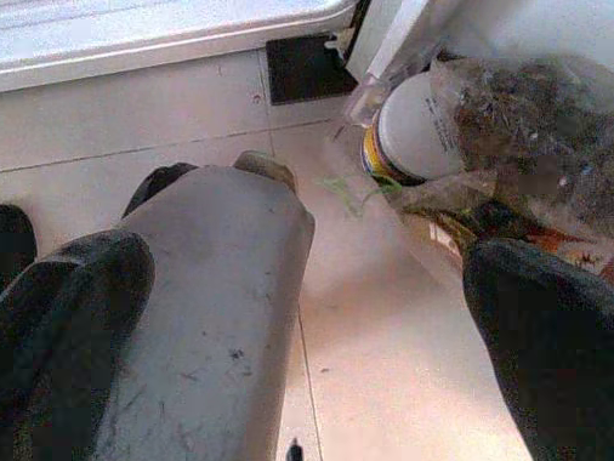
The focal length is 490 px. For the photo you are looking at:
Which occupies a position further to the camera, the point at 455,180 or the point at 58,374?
the point at 455,180

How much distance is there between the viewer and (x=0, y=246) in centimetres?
53.0

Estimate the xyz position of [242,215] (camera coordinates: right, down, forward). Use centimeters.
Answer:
(-2.2, -0.5, 16.5)

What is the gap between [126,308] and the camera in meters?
0.087

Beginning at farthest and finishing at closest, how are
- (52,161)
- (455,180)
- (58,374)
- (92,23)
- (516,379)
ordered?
(52,161) > (92,23) > (455,180) > (516,379) > (58,374)

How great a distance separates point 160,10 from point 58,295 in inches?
17.46

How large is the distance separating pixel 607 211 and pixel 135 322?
0.244 meters

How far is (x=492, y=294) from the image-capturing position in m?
0.093

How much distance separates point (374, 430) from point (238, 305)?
20.42 inches

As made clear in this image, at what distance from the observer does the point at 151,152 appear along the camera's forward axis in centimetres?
55.1

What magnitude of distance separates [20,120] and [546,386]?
60.4cm

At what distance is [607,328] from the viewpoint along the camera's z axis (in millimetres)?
68

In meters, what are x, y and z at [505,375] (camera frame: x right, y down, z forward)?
(0.035, 0.026, 0.090)

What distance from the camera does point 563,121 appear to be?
25.7cm

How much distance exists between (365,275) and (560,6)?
14.70 inches

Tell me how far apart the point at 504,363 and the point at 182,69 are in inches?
20.57

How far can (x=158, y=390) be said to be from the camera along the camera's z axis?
0.096 metres

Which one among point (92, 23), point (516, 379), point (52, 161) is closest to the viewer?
point (516, 379)

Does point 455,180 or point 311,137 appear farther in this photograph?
point 311,137

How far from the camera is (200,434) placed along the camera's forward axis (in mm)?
95

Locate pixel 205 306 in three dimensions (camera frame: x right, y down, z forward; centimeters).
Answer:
(-2.4, 1.8, 11.7)

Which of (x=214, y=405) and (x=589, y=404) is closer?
(x=589, y=404)

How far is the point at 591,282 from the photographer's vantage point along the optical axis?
76 millimetres
